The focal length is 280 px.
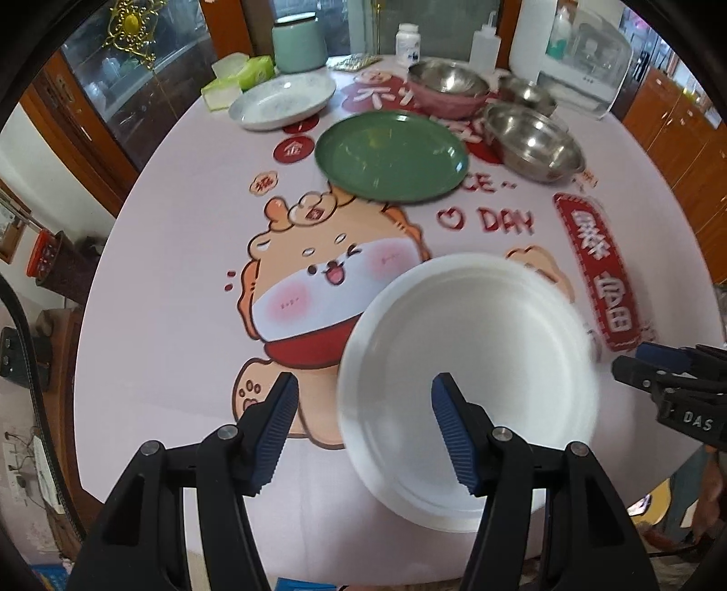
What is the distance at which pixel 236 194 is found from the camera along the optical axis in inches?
11.50

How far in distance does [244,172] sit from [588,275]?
0.43 meters

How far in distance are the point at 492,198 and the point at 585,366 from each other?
202mm

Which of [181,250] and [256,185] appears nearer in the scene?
[181,250]

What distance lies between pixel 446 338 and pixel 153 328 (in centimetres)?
29.0

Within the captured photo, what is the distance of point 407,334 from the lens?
21.8cm

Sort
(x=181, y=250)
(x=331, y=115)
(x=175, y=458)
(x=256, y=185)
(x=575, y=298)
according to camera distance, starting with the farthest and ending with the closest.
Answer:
(x=331, y=115) > (x=256, y=185) > (x=181, y=250) > (x=575, y=298) > (x=175, y=458)

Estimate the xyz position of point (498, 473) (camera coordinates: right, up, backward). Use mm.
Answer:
(38, -46, -61)

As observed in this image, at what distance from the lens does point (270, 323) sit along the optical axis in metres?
0.23

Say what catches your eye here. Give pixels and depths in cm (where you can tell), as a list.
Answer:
- mint canister [299, 43]
- pink cartoon cloth [181, 272]: 25.8 cm
- pale speckled plate [282, 100]: 36.6 cm
- green plate [390, 157]: 29.3 cm
- clear lidded appliance [586, 59]
- white plate [468, 377]: 20.8 cm

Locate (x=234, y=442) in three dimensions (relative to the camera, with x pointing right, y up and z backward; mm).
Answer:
(-38, -40, -70)

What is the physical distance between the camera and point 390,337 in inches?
8.39

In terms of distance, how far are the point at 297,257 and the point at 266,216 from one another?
0.07 m

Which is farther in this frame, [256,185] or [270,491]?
[256,185]

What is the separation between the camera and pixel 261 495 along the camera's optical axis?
181mm

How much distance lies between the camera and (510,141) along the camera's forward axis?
0.30m

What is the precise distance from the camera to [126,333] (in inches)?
9.31

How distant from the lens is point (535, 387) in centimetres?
20.0
